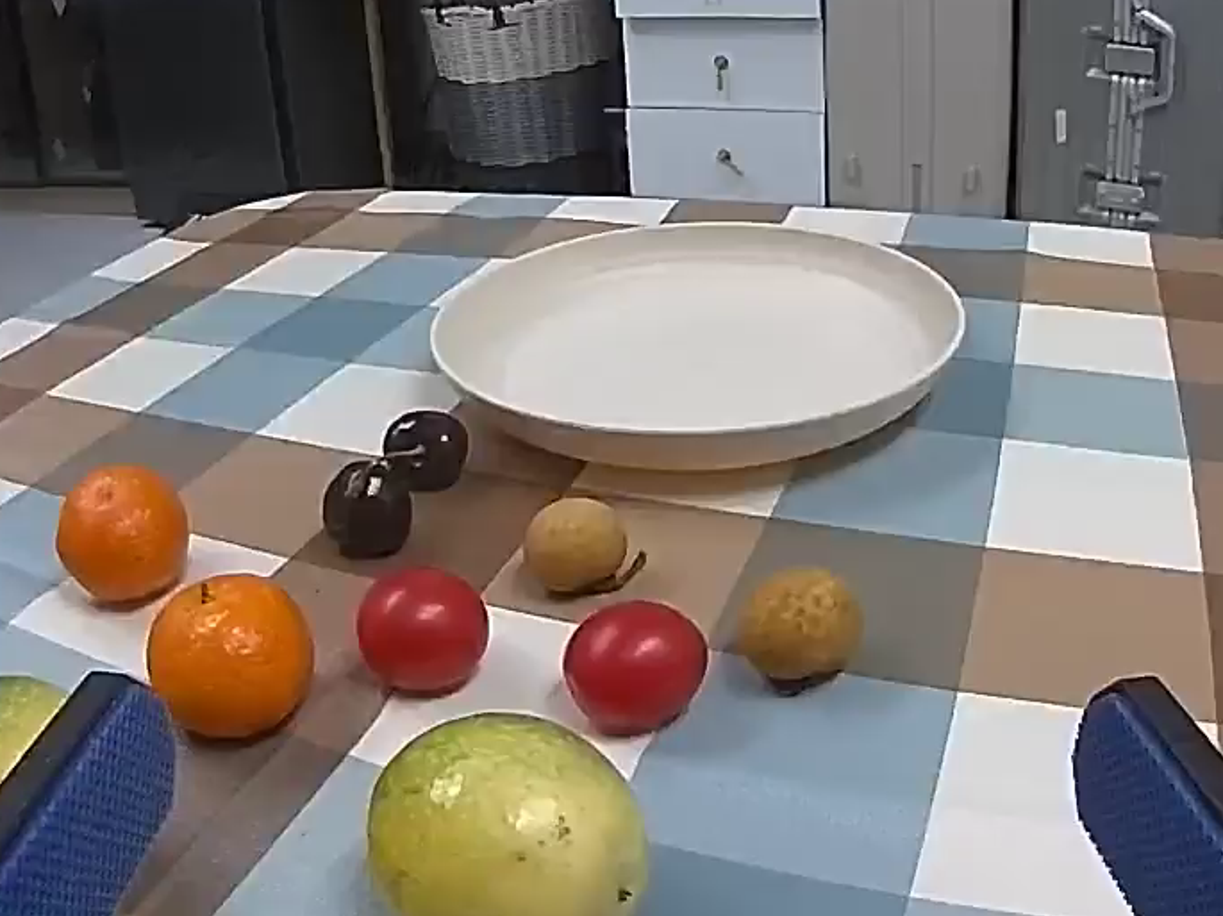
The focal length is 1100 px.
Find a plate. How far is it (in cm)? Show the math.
Location: (707, 345)
Opposite edges: (432, 347), (957, 347)
Apparent size = 957 - 432 = 525 px
Physical size: about 21.6 cm
Distance from the camera = focal length * physical size / apparent size = 1100 * 21.6 / 525 = 45.3 cm
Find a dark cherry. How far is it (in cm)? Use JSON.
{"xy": [370, 506], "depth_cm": 35.0}
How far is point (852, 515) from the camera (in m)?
0.364
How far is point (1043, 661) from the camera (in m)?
0.288
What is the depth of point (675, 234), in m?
0.553
